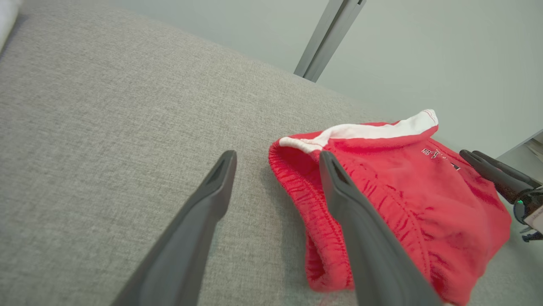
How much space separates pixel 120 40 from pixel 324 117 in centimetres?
22.3

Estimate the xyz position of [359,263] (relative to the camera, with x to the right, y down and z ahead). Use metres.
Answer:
(0.028, 0.037, 0.064)

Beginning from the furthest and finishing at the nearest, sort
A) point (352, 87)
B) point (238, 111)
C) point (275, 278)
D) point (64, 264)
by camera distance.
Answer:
1. point (352, 87)
2. point (238, 111)
3. point (275, 278)
4. point (64, 264)

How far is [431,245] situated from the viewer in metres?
0.145

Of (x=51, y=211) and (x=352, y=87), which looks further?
(x=352, y=87)

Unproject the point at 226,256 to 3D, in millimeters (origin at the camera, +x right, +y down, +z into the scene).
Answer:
(-24, 58, 108)

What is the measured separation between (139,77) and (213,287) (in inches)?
6.51

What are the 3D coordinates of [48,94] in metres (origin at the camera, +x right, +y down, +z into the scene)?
(-0.146, -0.034, 0.127)

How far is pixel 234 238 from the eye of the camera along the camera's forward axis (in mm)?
115

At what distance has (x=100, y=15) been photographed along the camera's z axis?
214 millimetres

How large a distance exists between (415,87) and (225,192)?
2.459 ft

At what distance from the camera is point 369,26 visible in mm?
514

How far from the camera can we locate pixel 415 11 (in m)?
0.485

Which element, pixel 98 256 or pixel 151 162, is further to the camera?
pixel 151 162

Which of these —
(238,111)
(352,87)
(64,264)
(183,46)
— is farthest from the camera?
(352,87)

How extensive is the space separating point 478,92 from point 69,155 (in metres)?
0.962

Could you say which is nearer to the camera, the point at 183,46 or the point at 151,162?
the point at 151,162

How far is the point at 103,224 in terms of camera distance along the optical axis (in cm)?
9.7

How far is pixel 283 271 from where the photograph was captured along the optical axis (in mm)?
114

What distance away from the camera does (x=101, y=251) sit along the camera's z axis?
3.53 inches

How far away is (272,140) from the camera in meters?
0.177

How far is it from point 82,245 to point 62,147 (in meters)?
0.060
